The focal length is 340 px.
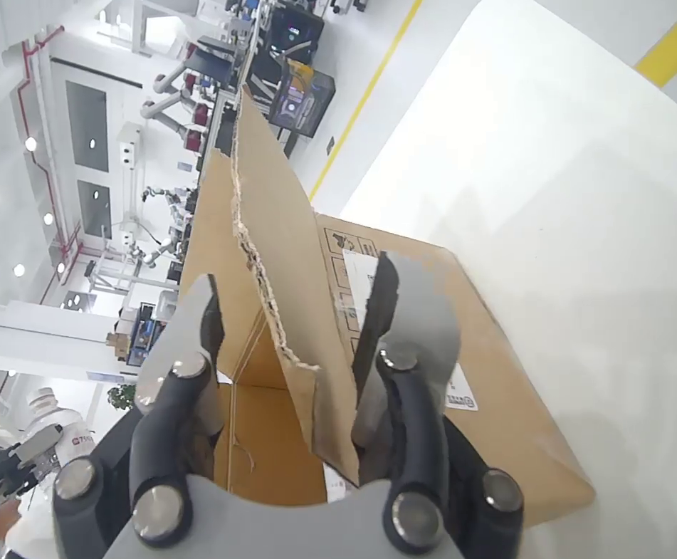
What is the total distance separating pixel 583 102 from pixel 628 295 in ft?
0.502

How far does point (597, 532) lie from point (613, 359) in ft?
0.328

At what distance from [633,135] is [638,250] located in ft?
0.258

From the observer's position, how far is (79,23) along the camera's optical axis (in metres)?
4.477

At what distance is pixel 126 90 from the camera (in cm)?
475.7

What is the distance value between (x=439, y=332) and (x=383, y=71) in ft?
6.797

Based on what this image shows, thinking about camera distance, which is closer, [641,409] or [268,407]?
[641,409]

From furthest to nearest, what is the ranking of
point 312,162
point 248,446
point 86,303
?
point 86,303
point 312,162
point 248,446

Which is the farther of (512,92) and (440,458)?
(512,92)

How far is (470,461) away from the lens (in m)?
0.073

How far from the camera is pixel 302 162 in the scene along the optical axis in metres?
2.706

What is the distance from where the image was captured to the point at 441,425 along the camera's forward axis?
72 mm

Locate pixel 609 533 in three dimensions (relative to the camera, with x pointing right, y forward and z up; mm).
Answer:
(152, 191, -142)

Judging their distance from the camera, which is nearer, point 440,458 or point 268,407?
point 440,458

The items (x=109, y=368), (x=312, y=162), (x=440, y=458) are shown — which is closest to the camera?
(x=440, y=458)

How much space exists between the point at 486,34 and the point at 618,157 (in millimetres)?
233

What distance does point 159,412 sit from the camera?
6.7 centimetres

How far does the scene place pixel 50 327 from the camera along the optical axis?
13.996 feet

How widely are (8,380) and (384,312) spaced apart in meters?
7.433

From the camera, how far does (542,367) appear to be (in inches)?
9.99

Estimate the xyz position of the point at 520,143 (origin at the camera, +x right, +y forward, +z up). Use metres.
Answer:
(0.157, 0.311, 0.119)

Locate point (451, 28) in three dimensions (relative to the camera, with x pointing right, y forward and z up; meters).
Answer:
(0.451, 1.382, 1.004)

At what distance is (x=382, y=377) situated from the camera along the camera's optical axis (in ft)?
0.266
